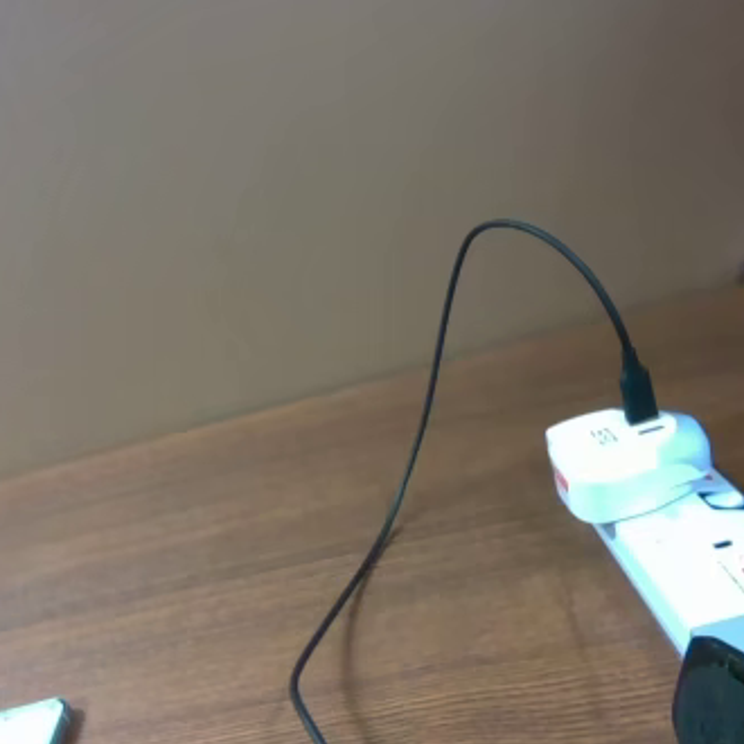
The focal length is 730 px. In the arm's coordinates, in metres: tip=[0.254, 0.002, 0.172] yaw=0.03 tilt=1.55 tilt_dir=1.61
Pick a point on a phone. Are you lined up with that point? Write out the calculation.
Phone: at (12, 740)
Spot straight below the gripper: below the picture
Gap right in the picture ≈ -0.212 m
Gap up in the picture ≈ 0.178 m
Picture right, in the arm's axes = (cos(yaw), sin(yaw)) = (cos(0.03), sin(0.03)) = (1.000, 0.030)
Picture up, in the arm's axes = (-sin(yaw), cos(yaw)) = (-0.030, 1.000)
Move = gap right × picture right + gap up × picture up = -0.212 × (1.000, 0.030) + 0.178 × (-0.030, 1.000) = (-0.217, 0.172) m
Goal = tip + move = (0.254, 0.002) + (-0.217, 0.172) = (0.037, 0.174) m
Length of the move = √((-0.217)² + 0.172²) = 0.277 m
Lined up (within 0.02 m)? 0.277 ≥ 0.02, so no
